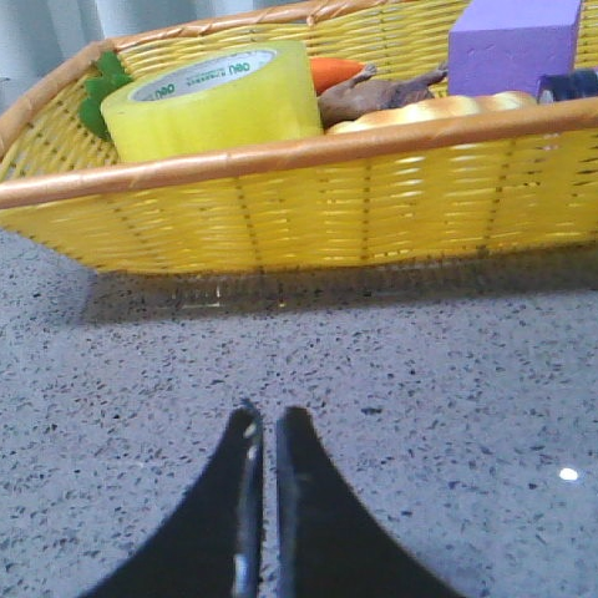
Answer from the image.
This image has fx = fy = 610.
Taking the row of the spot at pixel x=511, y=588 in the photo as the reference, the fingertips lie above it.
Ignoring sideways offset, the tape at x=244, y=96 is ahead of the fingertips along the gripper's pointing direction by 0.200 metres.
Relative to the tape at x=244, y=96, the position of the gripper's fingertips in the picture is lower.
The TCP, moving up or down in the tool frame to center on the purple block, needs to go 0.077 metres up.
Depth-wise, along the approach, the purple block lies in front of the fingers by 0.247 metres.
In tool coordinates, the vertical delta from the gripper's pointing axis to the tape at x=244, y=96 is 0.054 metres up.
